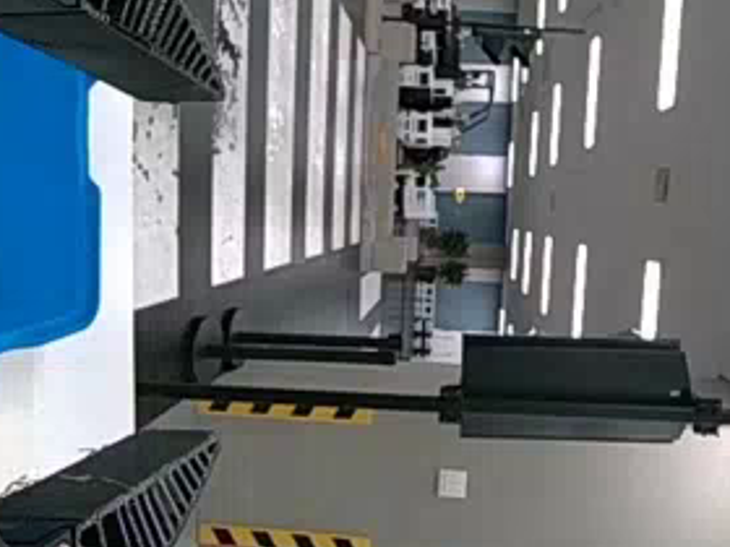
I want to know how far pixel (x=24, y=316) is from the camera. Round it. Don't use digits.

forty-five centimetres

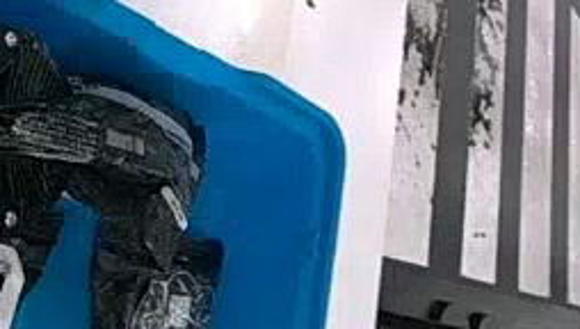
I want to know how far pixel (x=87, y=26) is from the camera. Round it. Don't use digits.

eighteen centimetres

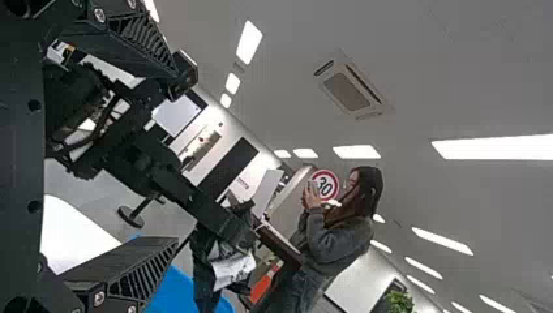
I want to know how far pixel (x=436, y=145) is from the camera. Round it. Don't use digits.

two hundred ninety-six centimetres

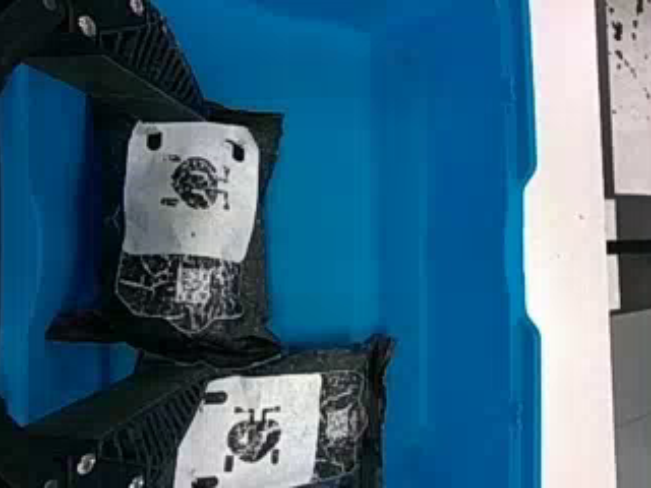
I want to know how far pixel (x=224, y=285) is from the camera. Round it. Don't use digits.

nineteen centimetres

